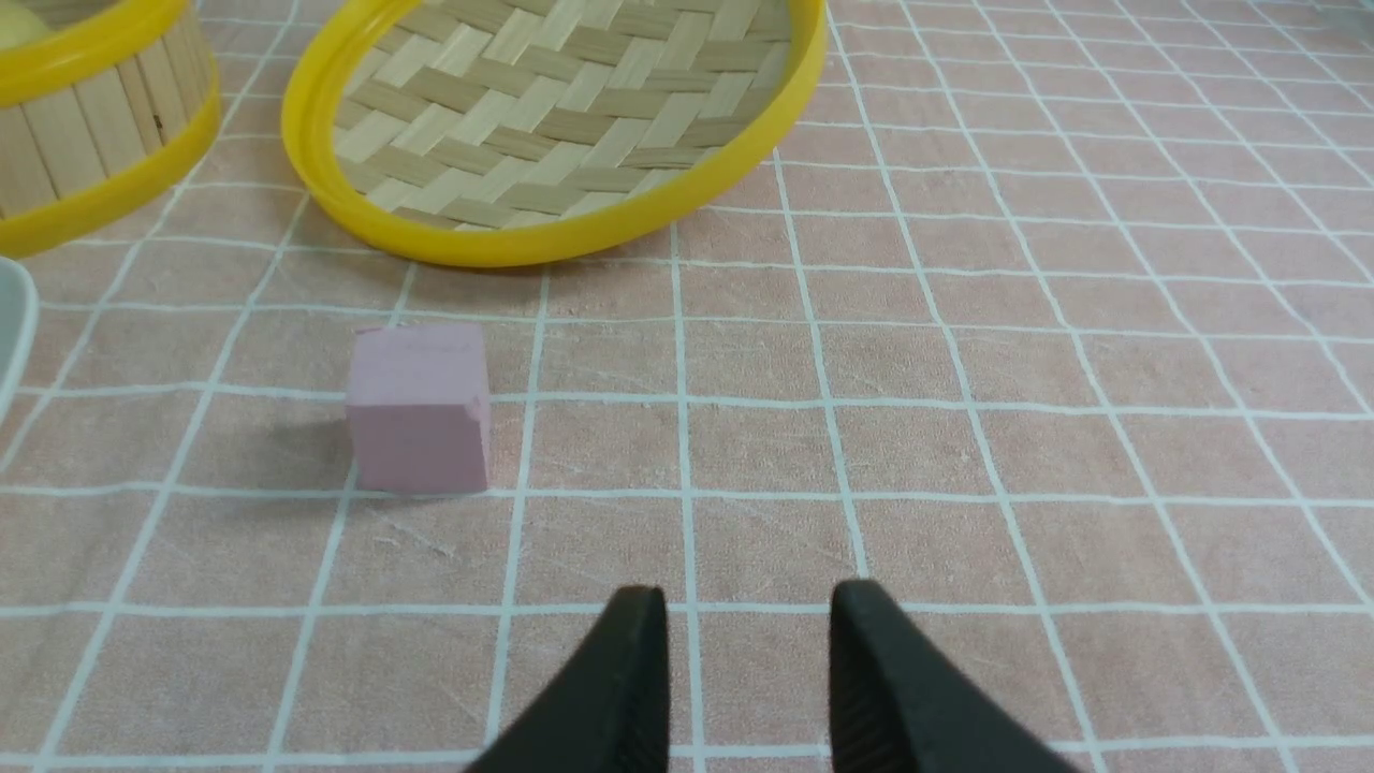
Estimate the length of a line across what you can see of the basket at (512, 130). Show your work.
Physical size ≈ 20.3 cm
Opposite edges: (283, 133), (785, 133)
Apparent size = 785 - 283 = 502 px
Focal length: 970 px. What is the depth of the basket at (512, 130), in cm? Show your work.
Distance = focal length · physical size / apparent size = 970 · 20.3 / 502 = 39.2 cm
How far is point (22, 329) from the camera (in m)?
0.28
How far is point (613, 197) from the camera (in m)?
0.36
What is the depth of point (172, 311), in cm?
33.2
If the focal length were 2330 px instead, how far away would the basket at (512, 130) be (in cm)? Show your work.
Distance = focal length · physical size / apparent size = 2330 · 20.3 / 502 = 94.2 cm
